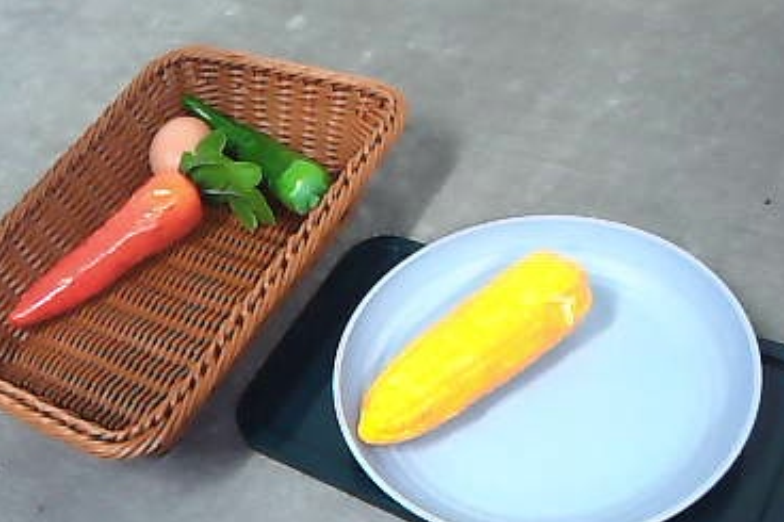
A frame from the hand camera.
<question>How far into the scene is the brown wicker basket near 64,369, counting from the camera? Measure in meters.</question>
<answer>About 0.565 meters</answer>
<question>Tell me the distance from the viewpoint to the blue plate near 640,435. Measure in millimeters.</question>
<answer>About 454 millimeters</answer>
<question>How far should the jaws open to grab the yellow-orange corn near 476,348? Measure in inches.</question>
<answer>About 1.7 inches</answer>
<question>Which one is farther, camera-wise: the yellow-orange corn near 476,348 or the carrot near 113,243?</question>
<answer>The carrot</answer>
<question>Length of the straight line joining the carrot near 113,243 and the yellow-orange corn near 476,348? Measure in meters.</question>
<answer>About 0.228 meters</answer>
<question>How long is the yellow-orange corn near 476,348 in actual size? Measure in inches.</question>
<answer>About 5.4 inches</answer>
